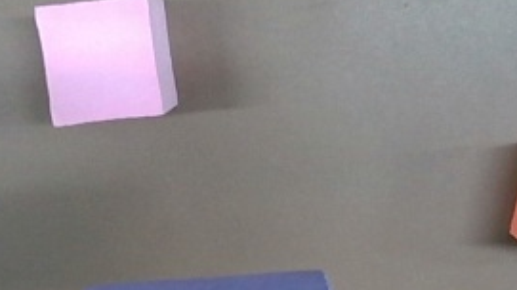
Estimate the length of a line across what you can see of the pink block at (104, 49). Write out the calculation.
True span ≈ 6.0 cm
Edge pixels: (99, 1), (113, 118)
Span in pixels = √((113 - 99)² + (118 - 1)²) = 118 px
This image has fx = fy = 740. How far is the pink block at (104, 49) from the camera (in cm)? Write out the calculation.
Distance from the camera = focal length · true span / span in pixels = 740 · 6.0 / 118 = 37.6 cm
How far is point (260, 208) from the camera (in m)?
0.45
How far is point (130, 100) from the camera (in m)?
0.38
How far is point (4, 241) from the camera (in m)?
0.46
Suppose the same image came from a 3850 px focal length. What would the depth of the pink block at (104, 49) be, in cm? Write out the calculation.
Distance from the camera = focal length · true span / span in pixels = 3850 · 6.0 / 118 = 195.8 cm
